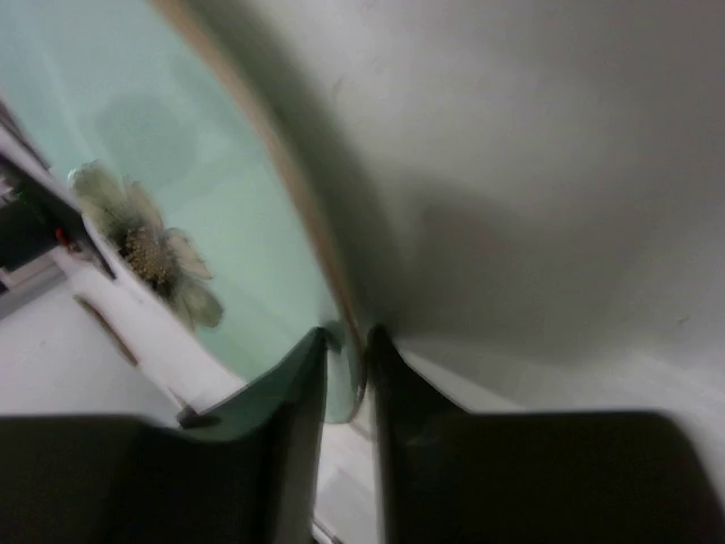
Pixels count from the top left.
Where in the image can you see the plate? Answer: (171, 170)
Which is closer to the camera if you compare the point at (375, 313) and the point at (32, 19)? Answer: the point at (375, 313)
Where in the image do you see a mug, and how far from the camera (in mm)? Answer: The camera can't see the mug from here.
